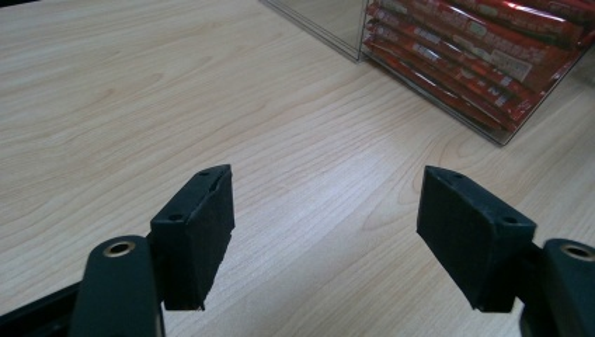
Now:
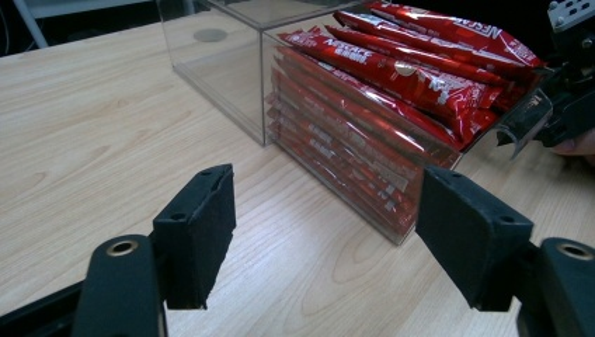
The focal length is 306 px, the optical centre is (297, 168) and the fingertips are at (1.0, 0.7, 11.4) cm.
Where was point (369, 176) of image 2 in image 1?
[482, 71]
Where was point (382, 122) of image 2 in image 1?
[512, 3]
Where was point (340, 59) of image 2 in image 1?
out of view
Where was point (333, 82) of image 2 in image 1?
out of view
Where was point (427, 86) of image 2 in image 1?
out of view
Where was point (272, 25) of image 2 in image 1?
out of view
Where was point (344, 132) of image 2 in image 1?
[461, 24]
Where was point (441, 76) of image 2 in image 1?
out of view
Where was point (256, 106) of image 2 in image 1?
[349, 27]
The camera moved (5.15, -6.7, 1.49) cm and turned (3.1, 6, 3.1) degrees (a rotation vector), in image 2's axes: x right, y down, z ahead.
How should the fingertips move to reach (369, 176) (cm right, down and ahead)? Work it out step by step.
Match in image 1: (482, 71)
Lens distortion: small
With the camera's turn undone = (482, 71) rotated by (-3.1, -6, -3.1) degrees = (434, 85)
Shift in y = 85 - 176 = -91 px
Pixels from centre = 85 - 168 = -83 px
Depth = (focal length × move down - pixels from centre × move ahead) / shift = (306 × (-6.7) - (-83) × 1.49) / (-91) = (-2050.2 - (-123.67)) / (-91) = -1926.53 / (-91) = 21.2 cm
Right of the camera = (x - centre x) × depth / focal length = (369 - 297) × 21.2 / 306 = 5.0 cm
Down from the camera = (y - centre y) × depth / focal length = (176 - 168) × 21.2 / 306 = 0.6 cm
Offset = (right, down, depth) - fingertips = (5.0, 0.6, 21.2) - (1.0, 0.7, 11.4) = (4.0, -0.1, 9.8) cm
Between the fingers? no
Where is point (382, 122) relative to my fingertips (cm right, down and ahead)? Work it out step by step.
Match in image 1: (512, 3)
Lens distortion: small
With the camera's turn undone = (512, 3) rotated by (-3.1, -6, -3.1) degrees = (455, 24)
Shift in y = 24 - 122 = -98 px
Pixels from centre = 24 - 168 = -144 px
Depth = (focal length × move down - pixels from centre × move ahead) / shift = (306 × (-6.7) - (-144) × 1.49) / (-98) = (-2050.2 - (-214.56)) / (-98) = -1835.64 / (-98) = 18.7 cm
Right of the camera = (x - centre x) × depth / focal length = (382 - 297) × 18.7 / 306 = 5.2 cm
Down from the camera = (y - centre y) × depth / focal length = (122 - 168) × 18.7 / 306 = -2.8 cm
Offset = (right, down, depth) - fingertips = (5.2, -2.8, 18.7) - (1.0, 0.7, 11.4) = (4.2, -3.5, 7.3) cm
Between the fingers? no
